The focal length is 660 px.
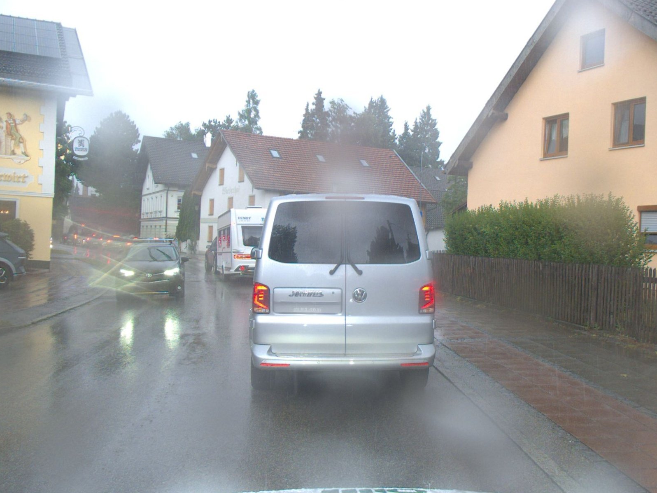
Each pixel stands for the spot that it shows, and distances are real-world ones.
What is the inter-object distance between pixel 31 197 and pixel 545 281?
20.8 metres

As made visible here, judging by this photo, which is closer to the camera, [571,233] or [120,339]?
[120,339]

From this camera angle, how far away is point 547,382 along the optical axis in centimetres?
714

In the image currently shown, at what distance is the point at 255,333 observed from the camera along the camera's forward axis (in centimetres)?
618

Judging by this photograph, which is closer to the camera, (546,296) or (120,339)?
(120,339)

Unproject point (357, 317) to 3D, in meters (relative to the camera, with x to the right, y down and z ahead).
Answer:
(0.27, 0.63, 6.23)

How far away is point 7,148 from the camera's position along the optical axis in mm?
25619

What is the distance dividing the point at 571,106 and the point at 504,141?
2968 mm

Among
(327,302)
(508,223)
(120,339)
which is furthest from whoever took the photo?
(508,223)

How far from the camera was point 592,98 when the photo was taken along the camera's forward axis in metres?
18.3

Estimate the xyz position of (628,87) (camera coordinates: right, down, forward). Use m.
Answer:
(7.84, -3.94, 17.22)

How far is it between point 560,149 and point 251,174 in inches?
1070

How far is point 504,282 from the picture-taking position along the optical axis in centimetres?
1434

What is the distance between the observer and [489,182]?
72.9ft

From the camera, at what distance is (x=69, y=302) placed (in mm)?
17101

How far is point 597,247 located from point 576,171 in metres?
8.52

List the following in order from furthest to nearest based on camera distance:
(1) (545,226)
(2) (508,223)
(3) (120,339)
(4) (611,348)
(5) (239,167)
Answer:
1. (5) (239,167)
2. (2) (508,223)
3. (1) (545,226)
4. (3) (120,339)
5. (4) (611,348)

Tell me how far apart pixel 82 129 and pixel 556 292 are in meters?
21.2

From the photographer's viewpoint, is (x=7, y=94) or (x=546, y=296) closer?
(x=546, y=296)

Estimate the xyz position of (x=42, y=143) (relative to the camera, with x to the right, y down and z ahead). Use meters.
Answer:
(-11.15, -3.84, 26.10)

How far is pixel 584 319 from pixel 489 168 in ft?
38.4

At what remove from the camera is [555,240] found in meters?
12.4

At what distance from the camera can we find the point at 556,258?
1252cm
